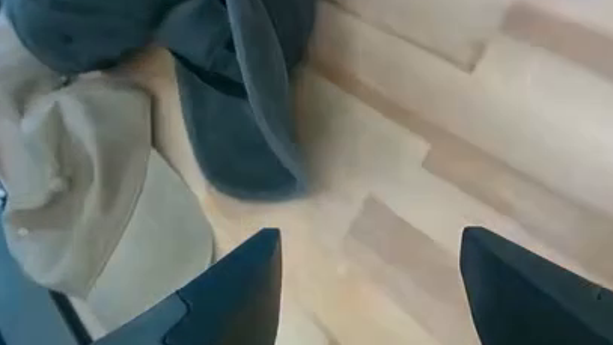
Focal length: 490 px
Does dragging the brim near (161, 255) rightward take it away from the middle of the image?
=> No.
Would you be wrong to say the hat near (104, 223) is in neither the centre nor the left of the picture?
=> Yes.
Which side of the brim near (161, 255) do I put my fingers on to slide it farther from the gripper, right or left, in the camera view?
=> Right.
